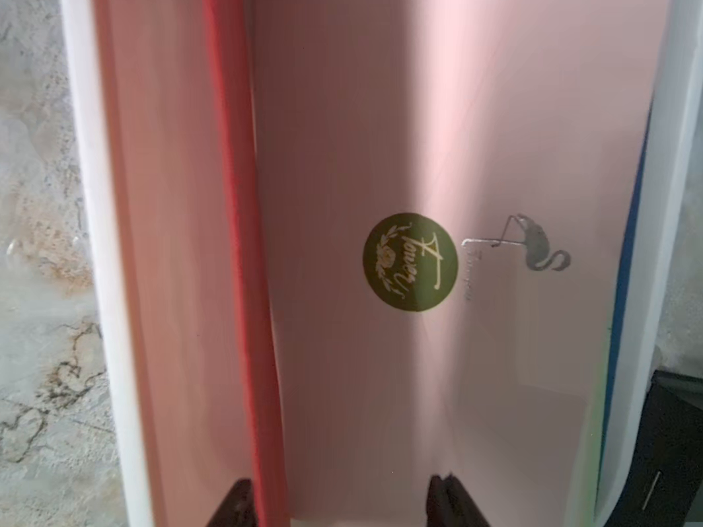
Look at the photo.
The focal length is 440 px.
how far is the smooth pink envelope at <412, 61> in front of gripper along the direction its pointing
2.7 in
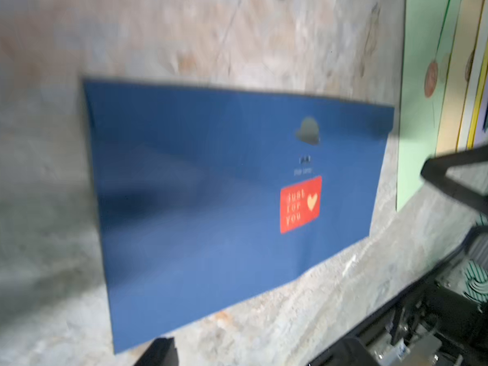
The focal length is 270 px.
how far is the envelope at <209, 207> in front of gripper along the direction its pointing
2.2 in
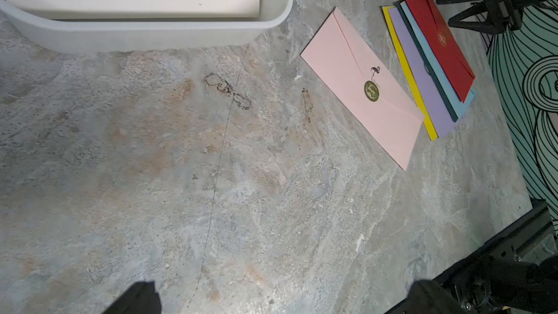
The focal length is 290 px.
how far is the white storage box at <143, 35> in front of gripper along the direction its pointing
7.1 in
